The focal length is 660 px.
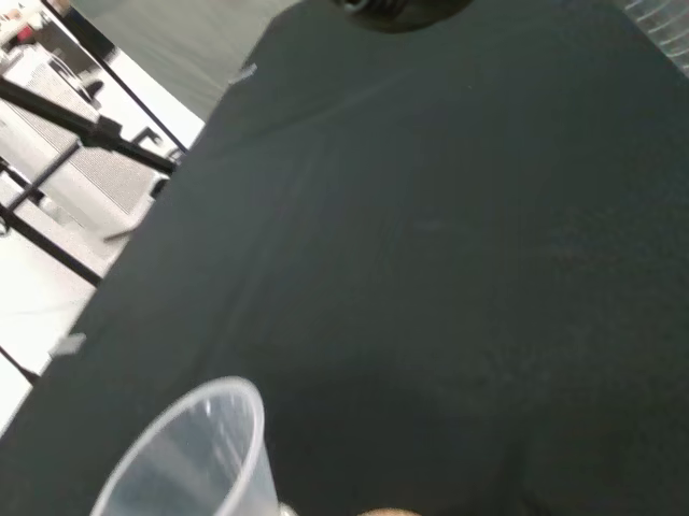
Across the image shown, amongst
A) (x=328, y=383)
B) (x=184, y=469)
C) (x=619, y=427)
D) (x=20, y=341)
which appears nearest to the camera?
(x=184, y=469)

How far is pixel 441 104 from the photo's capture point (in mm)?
515

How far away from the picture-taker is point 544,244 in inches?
13.81

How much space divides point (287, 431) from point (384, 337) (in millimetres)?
76

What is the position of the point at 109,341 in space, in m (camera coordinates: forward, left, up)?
(0.574, 0.207, -0.072)

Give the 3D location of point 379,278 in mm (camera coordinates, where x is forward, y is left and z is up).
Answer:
(412, -20, -13)

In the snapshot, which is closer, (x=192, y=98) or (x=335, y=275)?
(x=335, y=275)

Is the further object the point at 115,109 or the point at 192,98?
the point at 115,109

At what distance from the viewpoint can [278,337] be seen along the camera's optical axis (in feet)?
1.43

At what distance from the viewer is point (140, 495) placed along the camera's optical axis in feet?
0.63

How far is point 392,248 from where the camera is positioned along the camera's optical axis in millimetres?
426

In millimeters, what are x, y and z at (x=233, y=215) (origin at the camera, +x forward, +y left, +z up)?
(602, 105, 40)

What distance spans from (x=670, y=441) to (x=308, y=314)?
0.778ft

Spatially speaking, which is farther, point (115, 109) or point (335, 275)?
point (115, 109)

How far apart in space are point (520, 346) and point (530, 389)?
2.5 cm

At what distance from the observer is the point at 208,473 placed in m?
0.20

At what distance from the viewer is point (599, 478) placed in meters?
0.25

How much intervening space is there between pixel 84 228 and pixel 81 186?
0.33 metres

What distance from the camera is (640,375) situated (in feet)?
0.89

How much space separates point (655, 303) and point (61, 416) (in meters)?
0.45

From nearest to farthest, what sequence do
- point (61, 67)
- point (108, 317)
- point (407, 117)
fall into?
point (407, 117)
point (108, 317)
point (61, 67)

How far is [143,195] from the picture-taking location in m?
3.15

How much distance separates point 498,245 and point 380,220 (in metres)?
0.11
